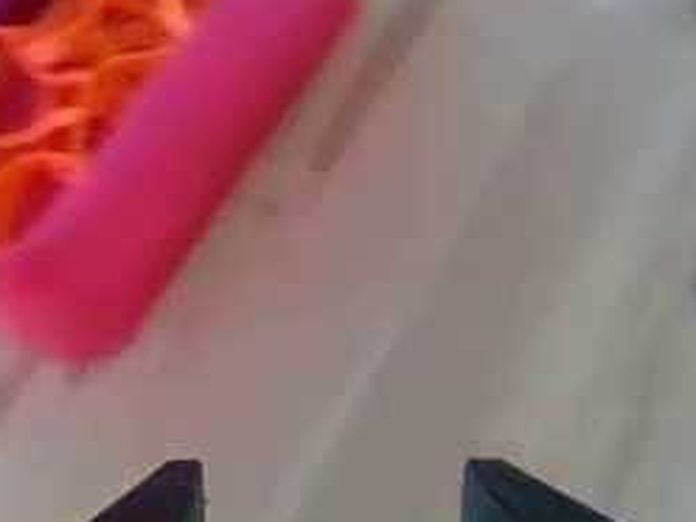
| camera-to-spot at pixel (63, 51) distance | 28.4 cm. |
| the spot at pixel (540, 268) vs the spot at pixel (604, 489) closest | The spot at pixel (604, 489). |
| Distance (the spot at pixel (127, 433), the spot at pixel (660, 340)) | 13.9 cm. |
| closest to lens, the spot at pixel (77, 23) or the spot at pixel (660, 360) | The spot at pixel (660, 360). |
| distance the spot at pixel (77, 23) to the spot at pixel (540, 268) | 16.1 cm. |
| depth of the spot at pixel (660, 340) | 23.5 cm. |
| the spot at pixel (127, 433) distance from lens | 23.7 cm. |
